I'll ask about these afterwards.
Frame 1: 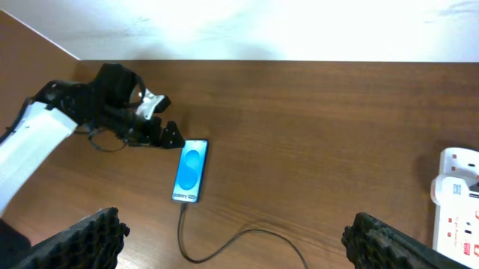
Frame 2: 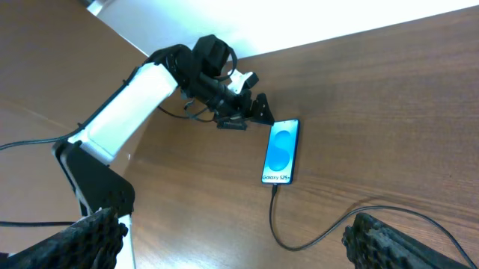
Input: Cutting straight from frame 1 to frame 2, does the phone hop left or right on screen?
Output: Right
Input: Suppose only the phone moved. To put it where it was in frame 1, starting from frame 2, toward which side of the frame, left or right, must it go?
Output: Left
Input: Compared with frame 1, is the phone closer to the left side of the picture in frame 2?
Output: No
